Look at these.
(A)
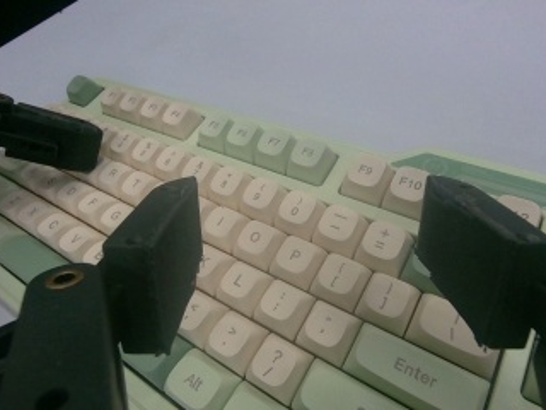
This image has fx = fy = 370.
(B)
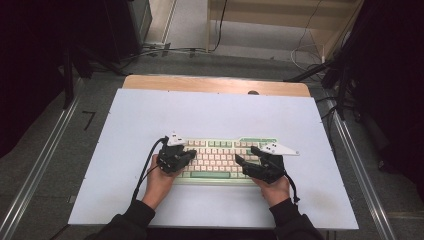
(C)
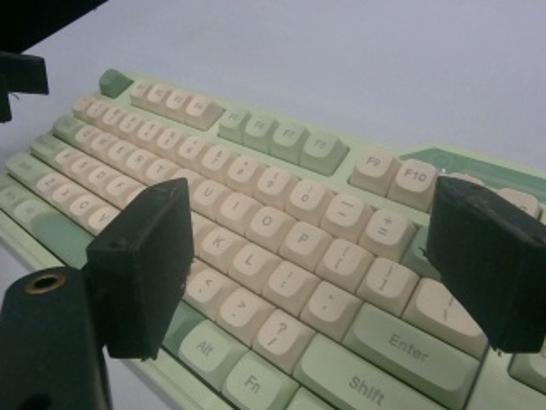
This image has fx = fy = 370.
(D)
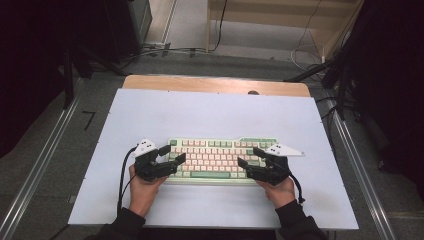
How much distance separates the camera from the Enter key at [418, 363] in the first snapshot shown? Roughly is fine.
It's roughly 114 mm from the lens.

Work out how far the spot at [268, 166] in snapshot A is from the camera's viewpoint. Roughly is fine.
The spot at [268, 166] in snapshot A sits about 178 mm away.

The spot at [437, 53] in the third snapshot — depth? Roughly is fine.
Close to 265 mm.

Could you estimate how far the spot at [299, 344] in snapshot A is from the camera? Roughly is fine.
128 mm from the camera.

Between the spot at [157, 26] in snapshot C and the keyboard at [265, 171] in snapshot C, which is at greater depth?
I think the spot at [157, 26] in snapshot C.

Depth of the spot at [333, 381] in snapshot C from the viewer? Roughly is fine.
120 mm or so.

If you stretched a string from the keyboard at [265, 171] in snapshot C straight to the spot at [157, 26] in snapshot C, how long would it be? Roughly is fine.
Best guess: 309 mm.

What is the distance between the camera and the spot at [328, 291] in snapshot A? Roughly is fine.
It's roughly 135 mm from the lens.

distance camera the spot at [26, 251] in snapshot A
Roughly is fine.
It's 181 mm away.

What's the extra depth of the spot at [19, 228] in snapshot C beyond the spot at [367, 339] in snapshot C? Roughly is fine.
Roughly 85 mm farther from the camera.

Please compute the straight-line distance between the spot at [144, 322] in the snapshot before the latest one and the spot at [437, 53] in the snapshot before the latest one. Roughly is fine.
They're about 275 mm apart.

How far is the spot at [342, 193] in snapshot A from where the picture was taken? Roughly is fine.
The spot at [342, 193] in snapshot A sits about 161 mm away.

